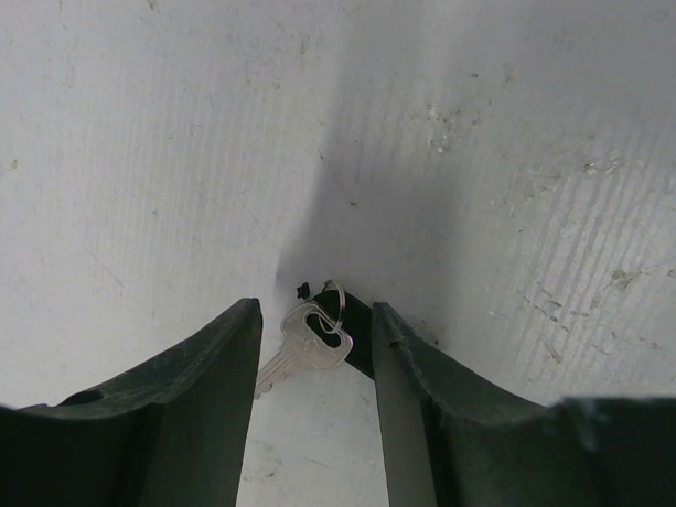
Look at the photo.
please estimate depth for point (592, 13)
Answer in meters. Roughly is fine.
Roughly 0.12 meters.

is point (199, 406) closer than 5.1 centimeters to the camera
No.

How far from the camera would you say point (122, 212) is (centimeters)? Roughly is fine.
Somewhere near 18 centimeters.

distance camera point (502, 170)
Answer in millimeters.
Looks like 139 millimeters.

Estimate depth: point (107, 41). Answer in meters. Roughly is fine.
I'd say 0.16 meters.

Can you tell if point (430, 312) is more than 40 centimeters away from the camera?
No.

